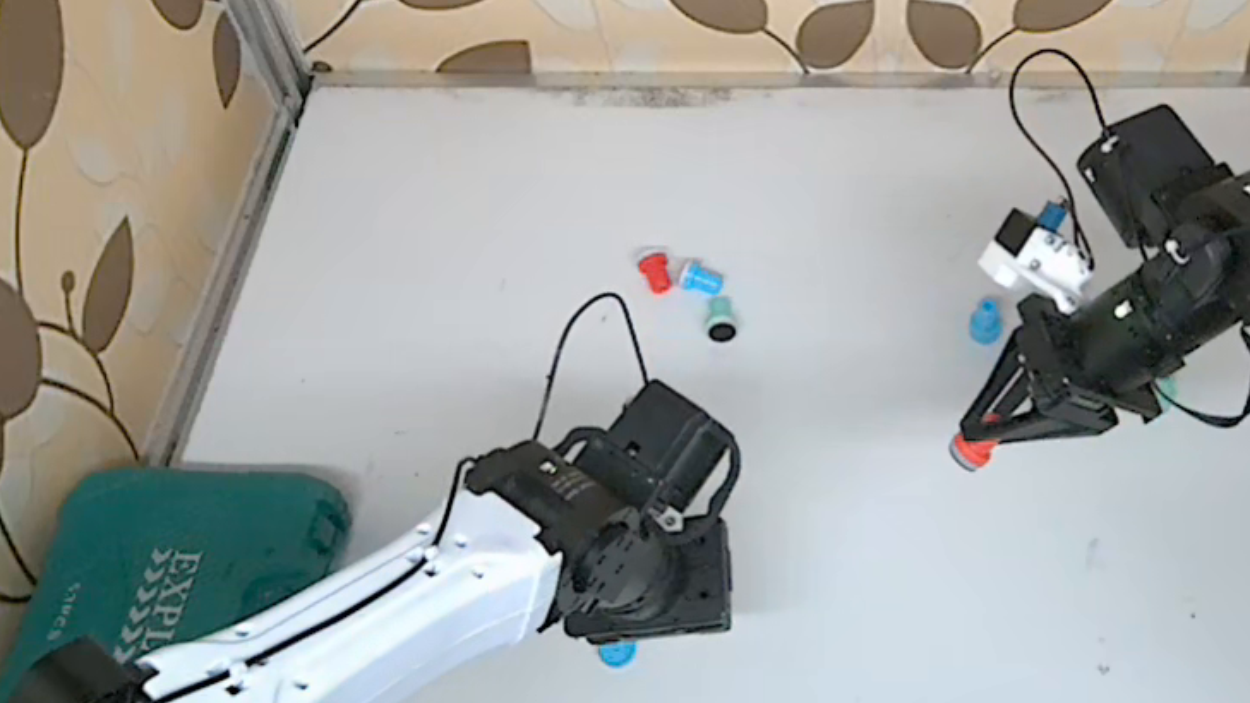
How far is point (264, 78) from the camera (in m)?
1.229
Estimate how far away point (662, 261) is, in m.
1.084
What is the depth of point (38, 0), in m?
0.903
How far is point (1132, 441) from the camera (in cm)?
77.4
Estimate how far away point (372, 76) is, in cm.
125.1
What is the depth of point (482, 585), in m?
0.551
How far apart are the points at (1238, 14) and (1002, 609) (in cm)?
61.6
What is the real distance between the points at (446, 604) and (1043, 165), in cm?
45.8
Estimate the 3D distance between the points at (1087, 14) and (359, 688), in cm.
92.0
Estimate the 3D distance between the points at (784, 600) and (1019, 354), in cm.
32.4
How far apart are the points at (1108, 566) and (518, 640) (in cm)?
48.7
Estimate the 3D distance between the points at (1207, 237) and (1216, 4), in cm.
63.0
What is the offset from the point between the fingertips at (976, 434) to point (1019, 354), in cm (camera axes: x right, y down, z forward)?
2.2, -5.5, -3.4
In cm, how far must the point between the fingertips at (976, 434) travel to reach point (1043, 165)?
17.8
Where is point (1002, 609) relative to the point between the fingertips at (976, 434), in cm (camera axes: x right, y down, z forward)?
3.3, 14.6, 11.1
